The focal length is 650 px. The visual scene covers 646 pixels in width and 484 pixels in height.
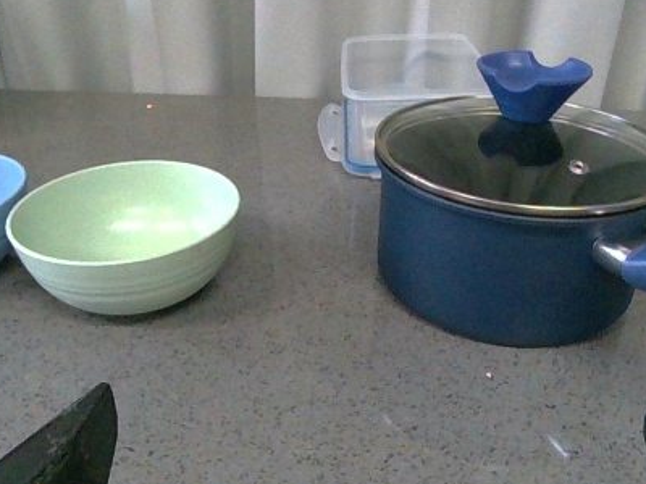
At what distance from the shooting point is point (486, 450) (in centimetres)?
29.3

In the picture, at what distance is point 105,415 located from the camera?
95mm

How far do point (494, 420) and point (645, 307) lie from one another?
0.491 ft

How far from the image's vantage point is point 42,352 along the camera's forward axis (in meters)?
0.35

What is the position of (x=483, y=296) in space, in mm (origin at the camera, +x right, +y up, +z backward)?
(86, -29, -343)

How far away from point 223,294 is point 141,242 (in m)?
0.08

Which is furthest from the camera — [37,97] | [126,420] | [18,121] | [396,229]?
[37,97]

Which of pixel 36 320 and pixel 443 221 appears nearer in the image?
pixel 443 221

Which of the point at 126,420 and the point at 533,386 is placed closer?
the point at 126,420

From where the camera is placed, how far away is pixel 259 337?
366mm

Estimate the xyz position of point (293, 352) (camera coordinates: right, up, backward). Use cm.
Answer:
(-1.7, -6.1, -35.4)

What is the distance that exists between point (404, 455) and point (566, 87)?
0.21 meters

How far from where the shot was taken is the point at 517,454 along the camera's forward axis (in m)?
0.29

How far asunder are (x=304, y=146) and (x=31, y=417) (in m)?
0.39

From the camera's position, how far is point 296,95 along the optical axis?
75.0 centimetres

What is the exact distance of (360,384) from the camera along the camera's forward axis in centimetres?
33.1

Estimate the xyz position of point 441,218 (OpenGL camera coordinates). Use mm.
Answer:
(61, 12, -334)

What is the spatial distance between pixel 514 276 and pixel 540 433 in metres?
0.08

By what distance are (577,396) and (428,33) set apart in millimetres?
482

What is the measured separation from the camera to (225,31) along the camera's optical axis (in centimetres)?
73.2

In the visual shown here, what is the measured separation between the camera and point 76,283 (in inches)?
13.22

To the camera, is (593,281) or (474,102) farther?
(474,102)

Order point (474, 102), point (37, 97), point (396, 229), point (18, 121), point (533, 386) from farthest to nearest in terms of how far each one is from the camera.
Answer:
point (37, 97) → point (18, 121) → point (474, 102) → point (396, 229) → point (533, 386)
